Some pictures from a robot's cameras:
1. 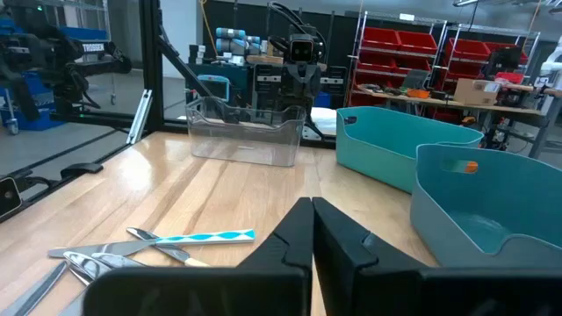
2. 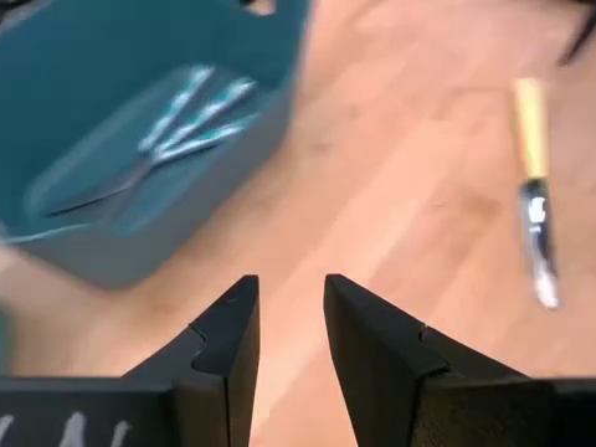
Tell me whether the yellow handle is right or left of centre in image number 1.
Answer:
left
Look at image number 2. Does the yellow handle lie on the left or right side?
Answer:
right
